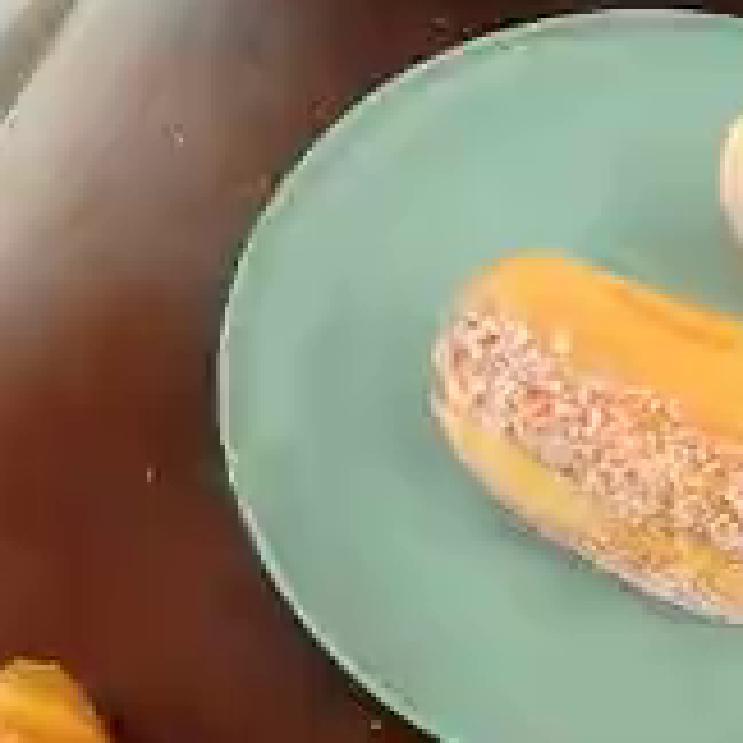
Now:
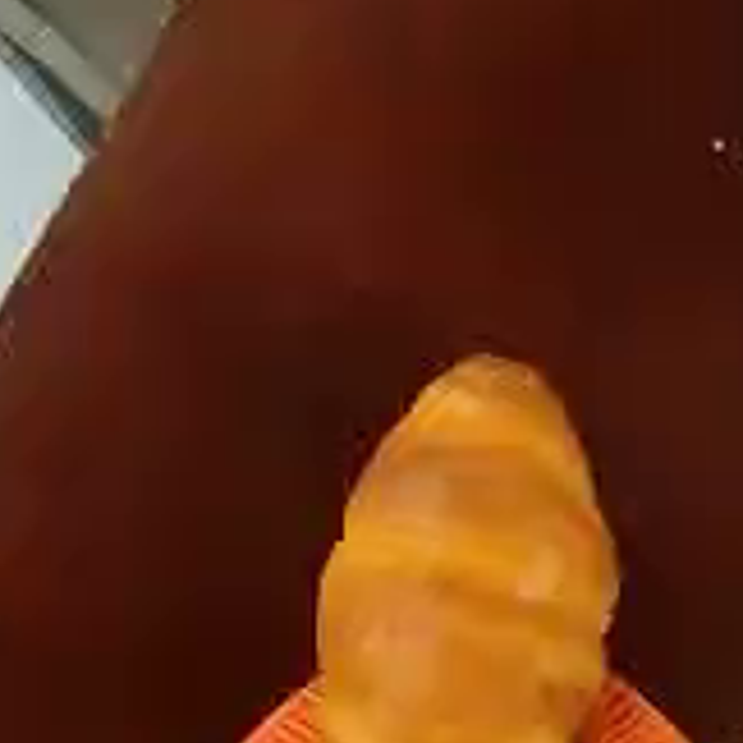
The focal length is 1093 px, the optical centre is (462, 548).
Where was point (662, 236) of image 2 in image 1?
[119, 537]
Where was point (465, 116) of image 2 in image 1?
out of view
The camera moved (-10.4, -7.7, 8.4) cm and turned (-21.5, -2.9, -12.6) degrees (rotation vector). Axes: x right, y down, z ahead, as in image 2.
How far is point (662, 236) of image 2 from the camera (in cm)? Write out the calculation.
Same point in image 1: (119, 537)
Lens distortion: small
Without the rotation = (119, 537) rotated by (21.5, 2.9, 12.6) degrees = (210, 34)
Shift in x = 210 − 662 = -452 px
Pixels from centre = 210 − 462 = -252 px
Depth = (focal length × move right − pixels from centre × move ahead) / shift = (1093 × (-10.4) − (-252) × 8.4) / (-452) = (-11367.2 − (-2116.8)) / (-452) = -9250.4 / (-452) = 20.5 cm
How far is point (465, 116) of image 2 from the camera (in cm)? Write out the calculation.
Same point in image 1: out of view, so can't triangulate
Estimated depth ≈ 20.6 cm
